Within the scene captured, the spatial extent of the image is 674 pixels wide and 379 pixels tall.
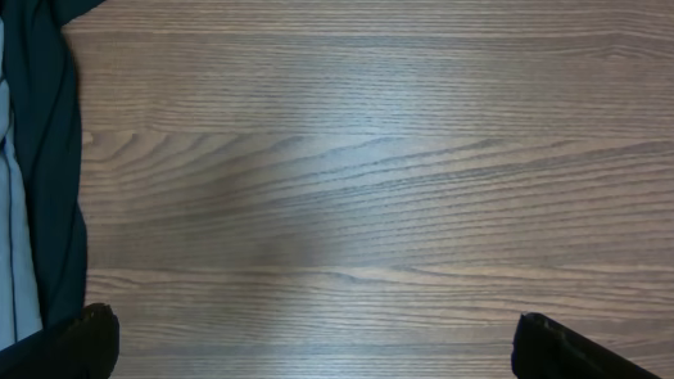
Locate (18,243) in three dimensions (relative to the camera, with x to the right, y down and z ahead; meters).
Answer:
(-0.252, 0.043, 0.317)

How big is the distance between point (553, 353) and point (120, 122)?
1.239 feet

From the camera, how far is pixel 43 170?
336 mm

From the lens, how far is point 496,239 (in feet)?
1.314

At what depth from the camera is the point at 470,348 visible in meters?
0.402

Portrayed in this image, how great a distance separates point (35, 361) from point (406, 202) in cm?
34.4

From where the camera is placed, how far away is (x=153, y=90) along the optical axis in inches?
14.35

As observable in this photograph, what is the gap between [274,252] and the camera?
1.248 ft

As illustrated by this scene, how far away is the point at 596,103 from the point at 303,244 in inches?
12.18

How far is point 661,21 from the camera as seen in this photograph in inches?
16.07

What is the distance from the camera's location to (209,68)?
1.210 ft

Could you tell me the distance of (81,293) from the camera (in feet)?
1.179

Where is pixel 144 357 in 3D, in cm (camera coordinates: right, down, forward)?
(-17.5, 15.3, 37.2)

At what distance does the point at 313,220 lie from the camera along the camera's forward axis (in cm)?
38.3

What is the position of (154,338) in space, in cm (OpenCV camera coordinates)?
(-16.6, 13.5, 37.3)

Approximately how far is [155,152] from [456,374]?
1.139 feet

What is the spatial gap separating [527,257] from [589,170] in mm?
103

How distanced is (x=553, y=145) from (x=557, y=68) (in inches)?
2.88

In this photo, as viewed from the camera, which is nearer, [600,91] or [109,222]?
[109,222]

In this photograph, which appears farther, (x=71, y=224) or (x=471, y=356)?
(x=471, y=356)
